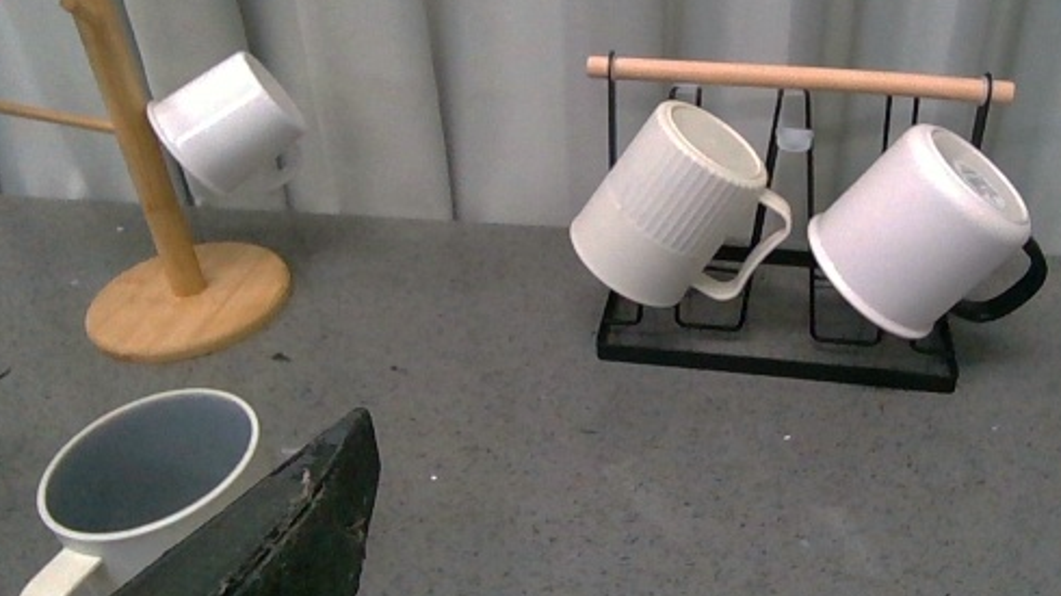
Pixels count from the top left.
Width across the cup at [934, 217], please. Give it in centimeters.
Roughly 10.8 centimeters.
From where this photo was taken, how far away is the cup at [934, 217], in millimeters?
Approximately 441 millimeters.
